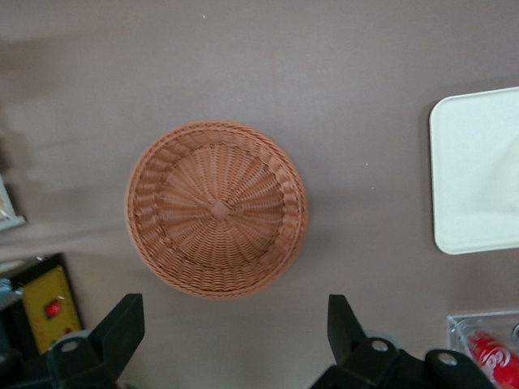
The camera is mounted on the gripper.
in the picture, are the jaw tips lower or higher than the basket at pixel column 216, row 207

Lower

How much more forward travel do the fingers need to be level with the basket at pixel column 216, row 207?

About 379 millimeters

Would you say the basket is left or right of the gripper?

Left

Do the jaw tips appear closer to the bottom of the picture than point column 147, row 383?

No

